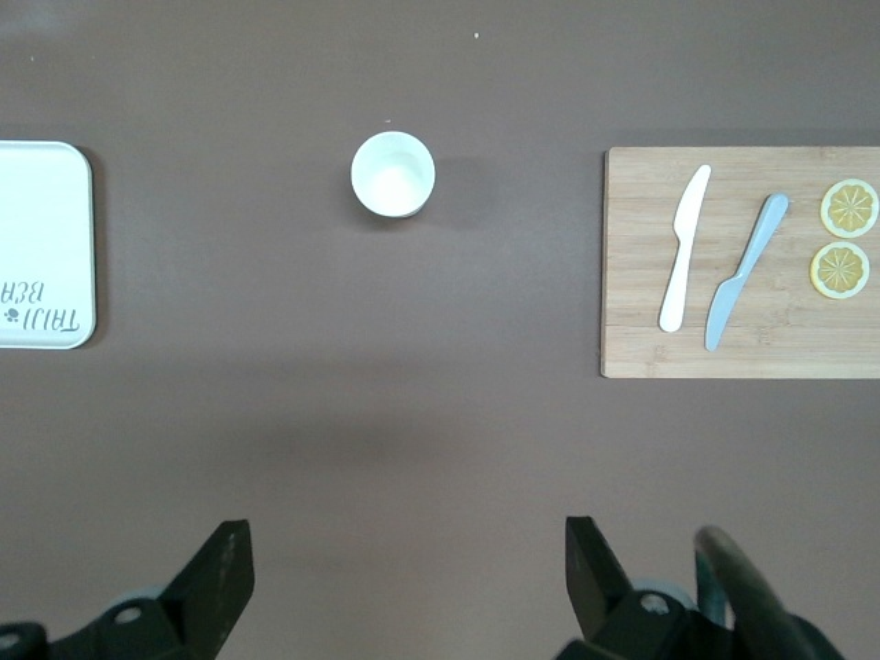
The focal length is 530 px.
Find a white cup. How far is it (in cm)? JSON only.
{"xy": [392, 165], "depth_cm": 52.5}
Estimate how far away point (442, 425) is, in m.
0.585
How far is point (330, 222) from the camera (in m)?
0.569
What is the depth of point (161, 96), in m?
0.561
